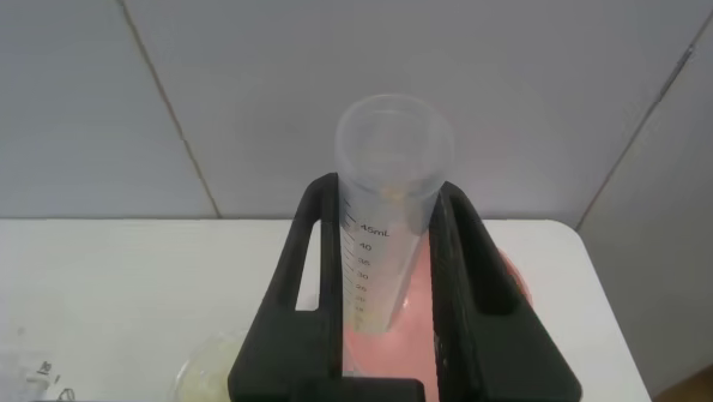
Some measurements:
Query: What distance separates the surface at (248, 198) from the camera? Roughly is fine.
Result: 41 centimetres, roughly.
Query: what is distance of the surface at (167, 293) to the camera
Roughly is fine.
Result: Roughly 37 centimetres.
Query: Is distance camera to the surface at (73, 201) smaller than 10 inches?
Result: no
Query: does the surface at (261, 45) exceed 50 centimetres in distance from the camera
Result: no
